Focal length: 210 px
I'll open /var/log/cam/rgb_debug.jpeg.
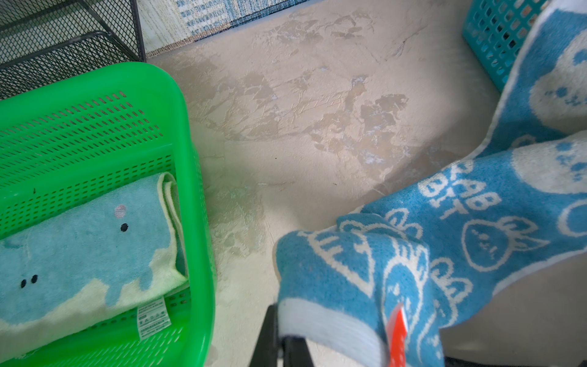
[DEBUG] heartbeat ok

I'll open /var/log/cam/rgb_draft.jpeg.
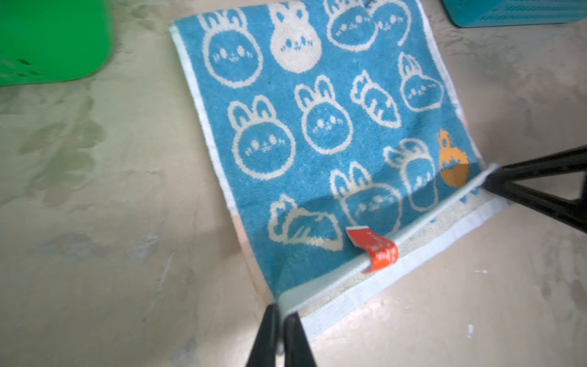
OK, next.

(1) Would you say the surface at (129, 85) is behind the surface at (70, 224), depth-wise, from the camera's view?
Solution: Yes
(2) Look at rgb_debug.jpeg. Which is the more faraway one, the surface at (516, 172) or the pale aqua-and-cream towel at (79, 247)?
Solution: pale aqua-and-cream towel at (79, 247)
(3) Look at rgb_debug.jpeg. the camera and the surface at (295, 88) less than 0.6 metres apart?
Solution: Yes
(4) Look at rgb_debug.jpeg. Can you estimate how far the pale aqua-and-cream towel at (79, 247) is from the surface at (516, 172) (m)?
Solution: 0.438
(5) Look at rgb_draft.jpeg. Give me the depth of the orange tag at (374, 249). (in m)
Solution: 0.144
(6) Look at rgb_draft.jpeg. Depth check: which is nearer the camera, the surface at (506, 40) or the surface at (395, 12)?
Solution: surface at (395, 12)
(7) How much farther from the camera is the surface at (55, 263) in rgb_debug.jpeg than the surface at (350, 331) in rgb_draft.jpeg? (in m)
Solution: 0.075
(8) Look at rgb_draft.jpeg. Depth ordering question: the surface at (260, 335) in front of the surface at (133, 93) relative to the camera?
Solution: Yes
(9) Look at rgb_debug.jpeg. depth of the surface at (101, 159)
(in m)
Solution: 0.267
